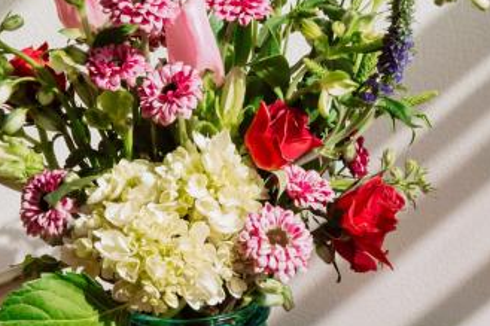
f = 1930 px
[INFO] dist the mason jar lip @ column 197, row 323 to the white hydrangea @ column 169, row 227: 10 centimetres.
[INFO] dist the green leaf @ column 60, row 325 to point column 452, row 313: 58 centimetres.
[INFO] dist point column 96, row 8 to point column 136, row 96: 7 centimetres.
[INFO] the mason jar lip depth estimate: 129 centimetres.
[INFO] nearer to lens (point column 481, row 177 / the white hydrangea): The white hydrangea.
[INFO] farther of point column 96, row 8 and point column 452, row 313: Point column 452, row 313.
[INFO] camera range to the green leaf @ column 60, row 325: 124 centimetres.
